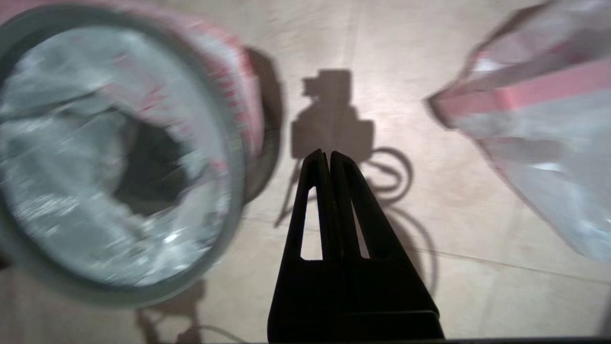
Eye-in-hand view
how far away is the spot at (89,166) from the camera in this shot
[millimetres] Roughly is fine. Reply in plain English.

The depth is 303 millimeters.

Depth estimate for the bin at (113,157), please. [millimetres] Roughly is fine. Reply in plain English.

It's 313 millimeters away.

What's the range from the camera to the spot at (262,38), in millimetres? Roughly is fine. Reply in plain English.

493 millimeters.

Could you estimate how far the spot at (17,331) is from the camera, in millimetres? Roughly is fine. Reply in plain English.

Roughly 694 millimeters.

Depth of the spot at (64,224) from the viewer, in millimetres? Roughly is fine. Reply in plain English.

Roughly 293 millimeters from the viewpoint.

